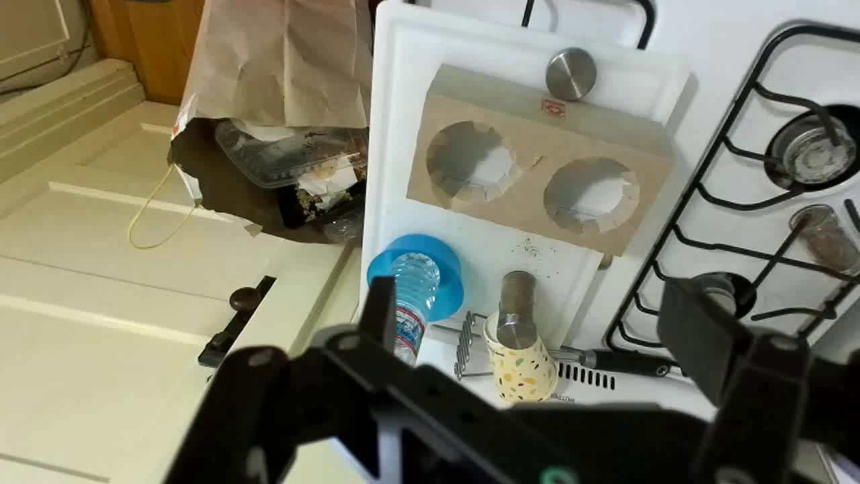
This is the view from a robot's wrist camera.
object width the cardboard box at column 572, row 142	121 millimetres
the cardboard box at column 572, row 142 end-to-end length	212 millimetres
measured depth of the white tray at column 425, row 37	457 millimetres
